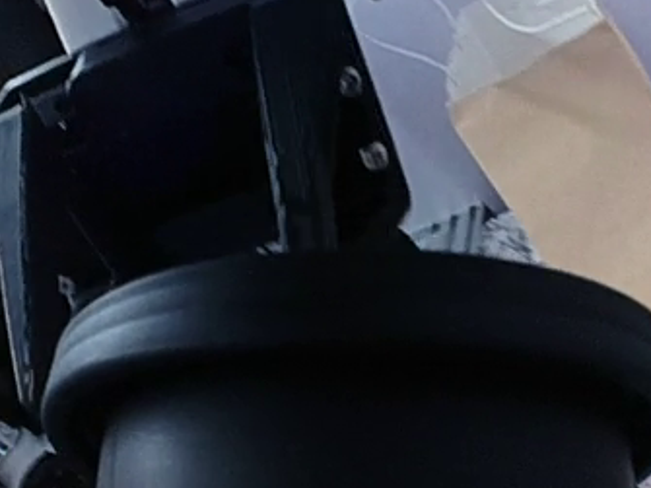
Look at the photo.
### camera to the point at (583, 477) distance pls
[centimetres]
6.2 cm

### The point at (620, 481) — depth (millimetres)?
67 mm

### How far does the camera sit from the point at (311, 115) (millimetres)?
130 mm

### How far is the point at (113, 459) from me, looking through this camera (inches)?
2.7 in

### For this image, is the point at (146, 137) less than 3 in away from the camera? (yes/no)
No

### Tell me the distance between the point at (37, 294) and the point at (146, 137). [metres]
0.056 m

